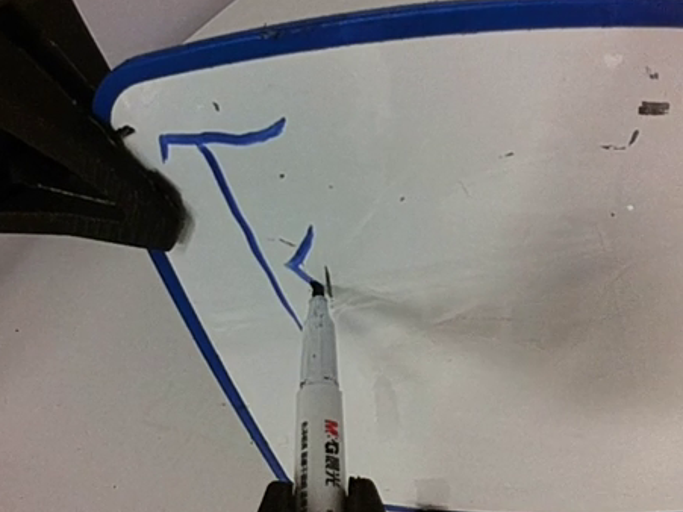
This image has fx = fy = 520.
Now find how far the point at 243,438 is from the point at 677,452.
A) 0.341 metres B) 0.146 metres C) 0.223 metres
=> C) 0.223 metres
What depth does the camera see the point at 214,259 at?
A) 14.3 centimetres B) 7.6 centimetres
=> A) 14.3 centimetres
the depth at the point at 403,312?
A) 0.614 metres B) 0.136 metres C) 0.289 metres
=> B) 0.136 metres
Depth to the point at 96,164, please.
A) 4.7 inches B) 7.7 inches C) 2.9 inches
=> A) 4.7 inches
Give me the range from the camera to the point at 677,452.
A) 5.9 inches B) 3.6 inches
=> A) 5.9 inches
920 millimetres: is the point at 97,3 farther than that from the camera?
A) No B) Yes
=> A) No
